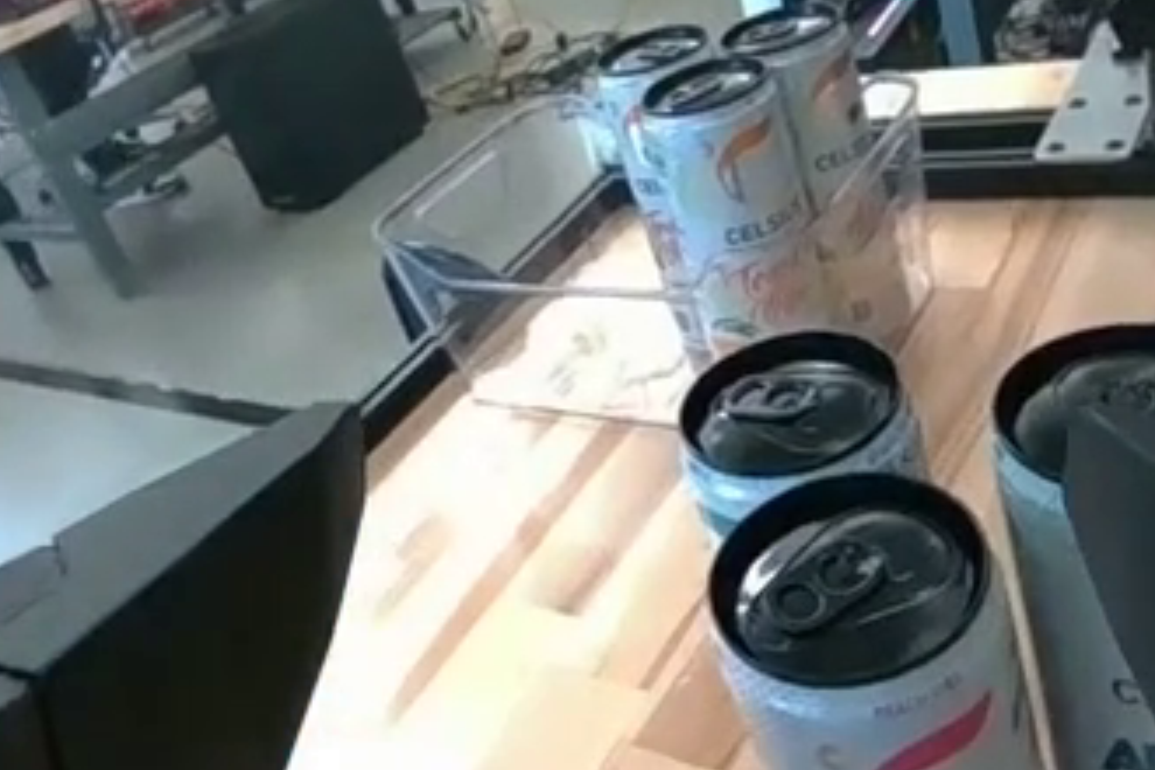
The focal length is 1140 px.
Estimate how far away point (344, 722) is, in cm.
43.7
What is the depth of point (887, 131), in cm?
49.5
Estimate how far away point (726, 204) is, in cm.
45.7
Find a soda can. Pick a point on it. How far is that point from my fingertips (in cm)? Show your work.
Where the fingertips would meet: pixel (732, 459), depth ≈ 11.0 cm
Soda can: pixel (796, 411), depth ≈ 26.6 cm
Forward = object depth - fingertip depth = 26.6 - 11.0 = 15.6 cm
Right of the fingertips ≈ 2.9 cm
Down from the fingertips ≈ 1.6 cm
Straight-line distance = √(forward² + right² + down²) = √(15.6² + 2.9² + 1.6²) = 15.9 cm
